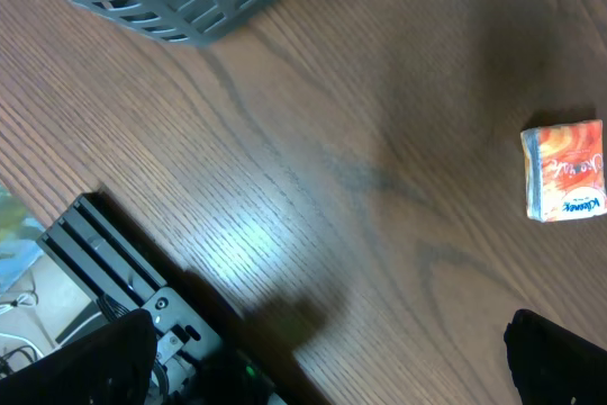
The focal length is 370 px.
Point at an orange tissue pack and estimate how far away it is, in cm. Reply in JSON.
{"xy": [563, 147], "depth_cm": 27.1}
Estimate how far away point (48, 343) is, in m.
0.331
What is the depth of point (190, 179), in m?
0.317
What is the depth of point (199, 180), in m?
0.317
